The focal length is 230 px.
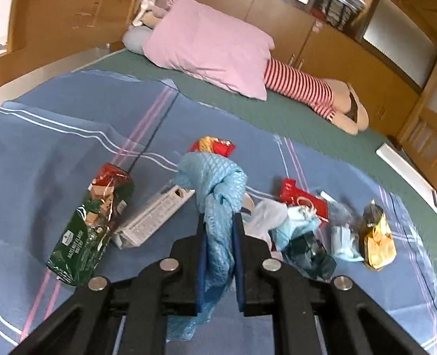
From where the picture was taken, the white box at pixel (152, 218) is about 24.3 centimeters away.
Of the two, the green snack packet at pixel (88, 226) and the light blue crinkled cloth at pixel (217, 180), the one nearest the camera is the light blue crinkled cloth.
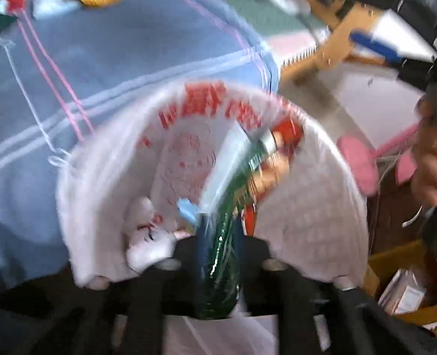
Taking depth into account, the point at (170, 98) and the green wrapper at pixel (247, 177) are 11.1 centimeters apart.
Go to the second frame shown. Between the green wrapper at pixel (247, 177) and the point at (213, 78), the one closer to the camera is the green wrapper at pixel (247, 177).
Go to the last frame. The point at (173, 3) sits 35.1 centimeters from the camera.
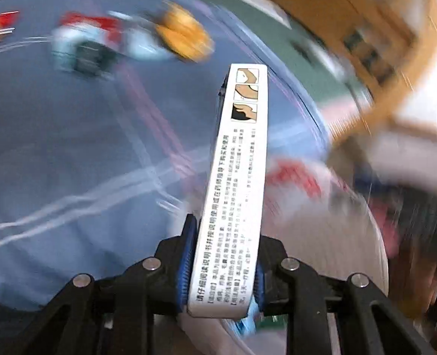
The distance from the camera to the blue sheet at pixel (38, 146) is 19.0 centimeters.
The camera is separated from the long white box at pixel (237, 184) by 10.4 centimeters.
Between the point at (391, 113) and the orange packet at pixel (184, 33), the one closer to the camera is the orange packet at pixel (184, 33).
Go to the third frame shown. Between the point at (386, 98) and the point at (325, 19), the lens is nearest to the point at (386, 98).
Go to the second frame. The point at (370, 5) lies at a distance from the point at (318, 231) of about 25.6 centimeters.
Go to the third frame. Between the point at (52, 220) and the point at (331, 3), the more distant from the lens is the point at (331, 3).
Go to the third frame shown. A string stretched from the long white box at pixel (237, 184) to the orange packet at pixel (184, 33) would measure 35.6 centimeters.
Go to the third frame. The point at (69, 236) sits 17.2 centimeters from the camera.
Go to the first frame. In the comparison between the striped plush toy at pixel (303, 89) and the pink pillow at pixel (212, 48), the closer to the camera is the pink pillow.
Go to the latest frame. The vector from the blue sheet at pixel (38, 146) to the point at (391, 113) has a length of 99.2 centimeters.
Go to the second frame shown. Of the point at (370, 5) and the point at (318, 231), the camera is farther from the point at (318, 231).
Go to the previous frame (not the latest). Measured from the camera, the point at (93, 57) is 21.7 centimeters away.
